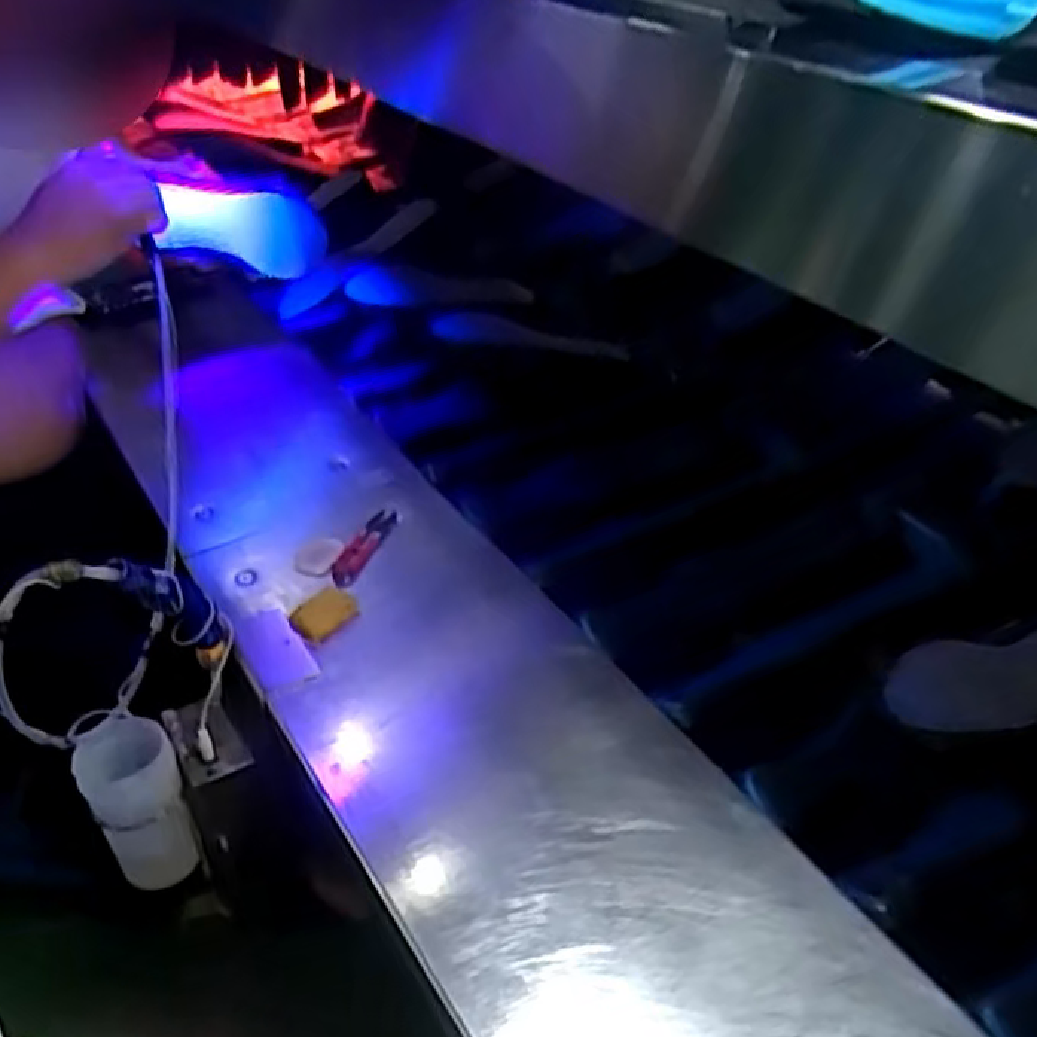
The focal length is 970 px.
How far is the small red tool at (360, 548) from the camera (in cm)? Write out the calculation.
Edges: (391, 508), (334, 584)
Actual size across the view ≈ 8.3 cm
Apparent size = √((391 - 334)² + (584 - 508)²) = 95 px
Depth = focal length × actual size / apparent size = 970 × 8.3 / 95 = 84.7 cm
